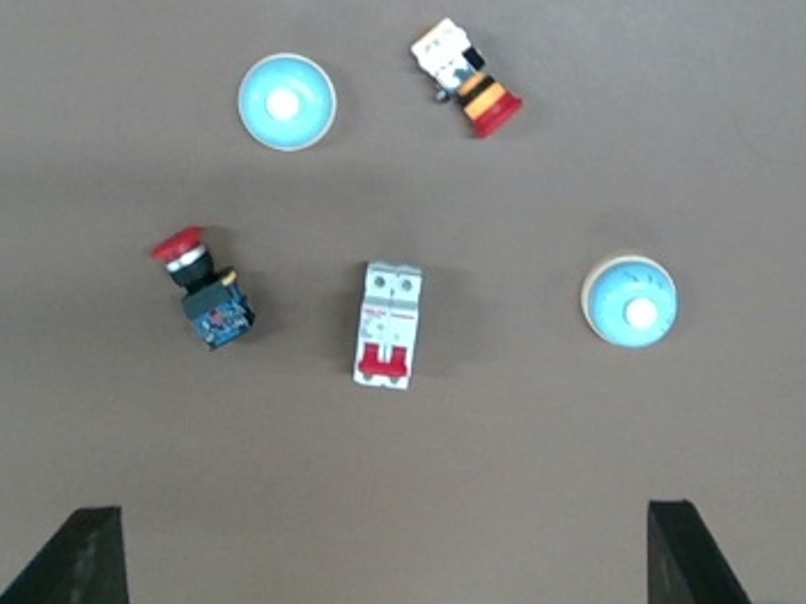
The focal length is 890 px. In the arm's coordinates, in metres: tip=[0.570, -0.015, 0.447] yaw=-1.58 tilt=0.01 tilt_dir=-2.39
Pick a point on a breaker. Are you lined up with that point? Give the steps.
Breaker: at (389, 324)
Going straight down, the gripper lands at: (418, 204)
Gap right in the image ≈ -0.018 m
Gap up in the image ≈ -0.068 m
Image right, in the arm's axes = (cos(yaw), sin(yaw)) = (cos(-1.58), sin(-1.58)) = (-0.009, -1.000)
Image up, in the arm's axes = (-sin(yaw), cos(yaw)) = (1.000, -0.009)
Move = gap right * image right + gap up * image up = -0.018 * (-0.009, -1.000) + (-0.068) * (1.000, -0.009) = (-0.068, 0.019) m
Goal = tip + move = (0.570, -0.015) + (-0.068, 0.019) = (0.502, 0.004) m
Distance to move = sqrt((-0.068)^2 + 0.019^2) = 0.071 m
Lined up (within 0.02 m)? 0.071 >= 0.02, so no
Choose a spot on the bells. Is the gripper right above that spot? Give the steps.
Bells: at (285, 104)
Going straight down, the gripper lands at: (418, 204)
Gap right in the image ≈ -0.082 m
Gap up in the image ≈ 0.069 m
Image right, in the arm's axes = (cos(yaw), sin(yaw)) = (cos(-1.58), sin(-1.58)) = (-0.009, -1.000)
Image up, in the arm's axes = (-sin(yaw), cos(yaw)) = (1.000, -0.009)
Move = gap right * image right + gap up * image up = -0.082 * (-0.009, -1.000) + 0.069 * (1.000, -0.009) = (0.070, 0.081) m
Goal = tip + move = (0.570, -0.015) + (0.070, 0.081) = (0.640, 0.066) m
Distance to move = sqrt(0.070^2 + 0.081^2) = 0.107 m
Lined up (within 0.02 m)? 0.107 >= 0.02, so no
